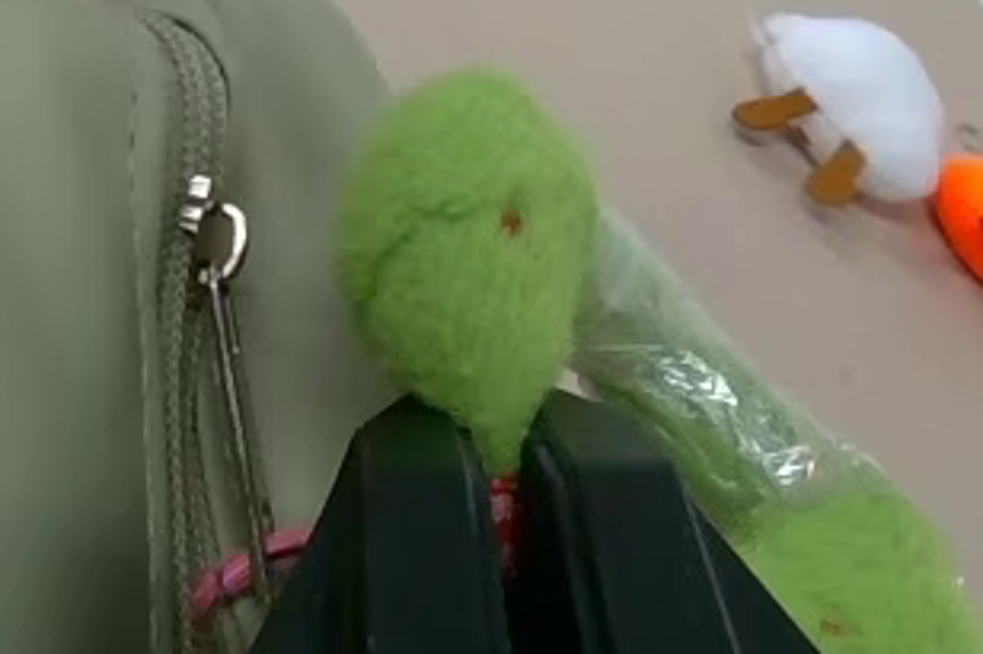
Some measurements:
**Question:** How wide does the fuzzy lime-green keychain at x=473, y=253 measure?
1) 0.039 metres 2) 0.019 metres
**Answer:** 2

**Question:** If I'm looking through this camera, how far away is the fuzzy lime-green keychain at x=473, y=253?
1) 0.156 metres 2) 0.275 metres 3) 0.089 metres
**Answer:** 3

